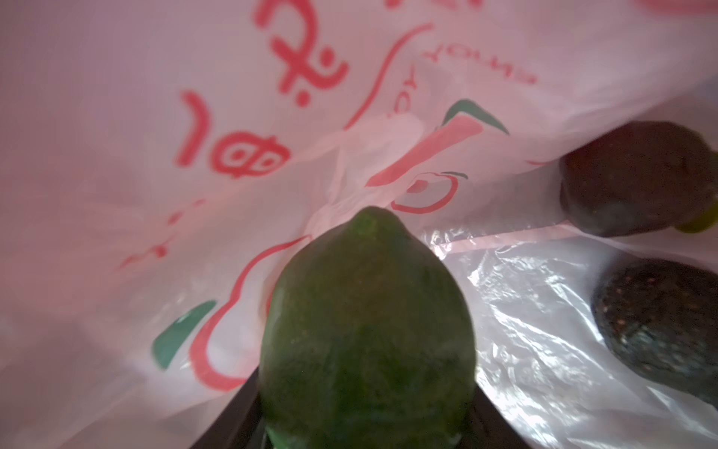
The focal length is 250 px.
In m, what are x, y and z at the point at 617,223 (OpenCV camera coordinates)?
(0.144, 0.003, 0.137)

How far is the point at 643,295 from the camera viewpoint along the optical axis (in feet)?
0.42

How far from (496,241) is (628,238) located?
0.07 meters

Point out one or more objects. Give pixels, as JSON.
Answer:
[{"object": "green fruit", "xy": [365, 330]}]

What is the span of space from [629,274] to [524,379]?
3.80 inches

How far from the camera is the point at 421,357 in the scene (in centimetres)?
6.4

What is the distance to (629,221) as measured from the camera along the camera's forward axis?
13.4cm

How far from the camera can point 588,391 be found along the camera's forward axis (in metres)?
0.17

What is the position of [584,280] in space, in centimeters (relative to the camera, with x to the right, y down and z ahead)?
(15.5, 4.0, 16.9)

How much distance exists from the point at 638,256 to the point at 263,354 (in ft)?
0.72

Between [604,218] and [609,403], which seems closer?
[604,218]

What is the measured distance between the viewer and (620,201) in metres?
0.13

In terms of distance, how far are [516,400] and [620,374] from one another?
0.212ft

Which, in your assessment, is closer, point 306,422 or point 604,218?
point 306,422

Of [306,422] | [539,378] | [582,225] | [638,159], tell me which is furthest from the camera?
[539,378]

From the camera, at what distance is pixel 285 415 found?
63 millimetres

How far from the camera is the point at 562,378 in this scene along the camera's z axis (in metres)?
0.17

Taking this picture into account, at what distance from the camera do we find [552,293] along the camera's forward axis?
6.99 inches
